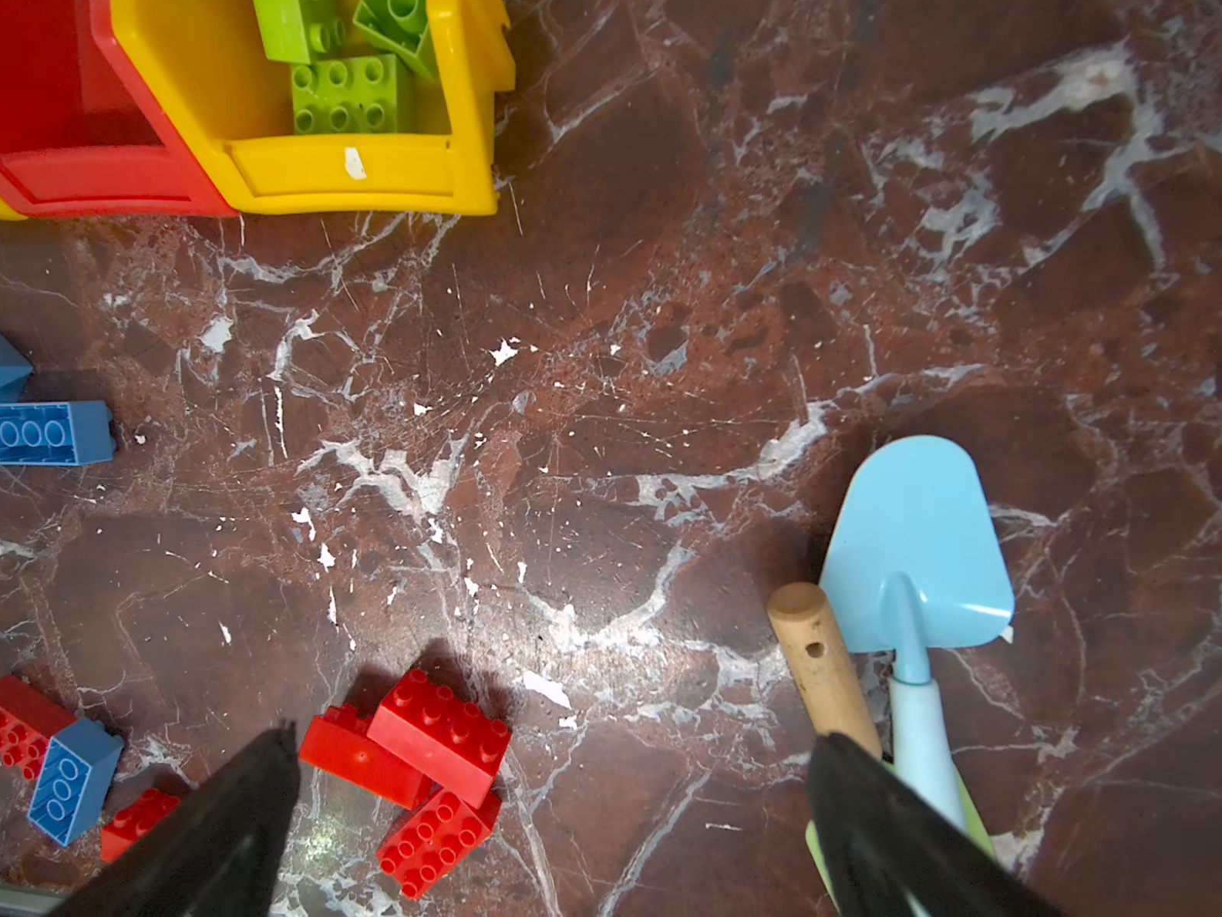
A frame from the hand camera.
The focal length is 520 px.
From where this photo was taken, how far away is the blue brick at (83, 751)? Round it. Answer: 31 centimeters
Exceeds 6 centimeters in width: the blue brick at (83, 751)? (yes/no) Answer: no
